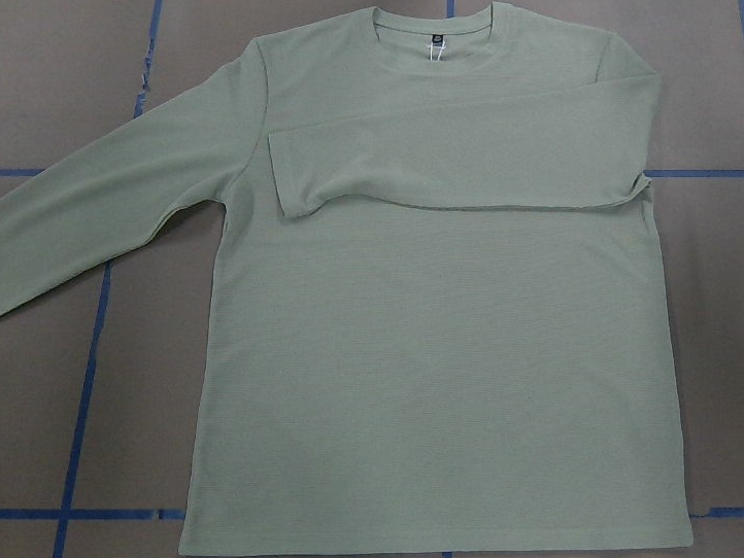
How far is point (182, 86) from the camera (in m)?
0.933
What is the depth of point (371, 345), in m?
0.815
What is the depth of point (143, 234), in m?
0.857
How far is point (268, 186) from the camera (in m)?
0.885
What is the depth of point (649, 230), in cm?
86.2
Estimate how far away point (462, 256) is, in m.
0.853
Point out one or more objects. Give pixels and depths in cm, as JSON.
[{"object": "green long-sleeve shirt", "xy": [431, 303], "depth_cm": 83.4}]
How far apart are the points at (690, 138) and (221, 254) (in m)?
0.601
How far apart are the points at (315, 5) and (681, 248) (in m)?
0.585
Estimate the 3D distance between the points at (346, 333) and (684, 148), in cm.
47.8
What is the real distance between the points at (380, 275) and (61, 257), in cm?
37.7
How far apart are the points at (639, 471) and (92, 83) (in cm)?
82.7
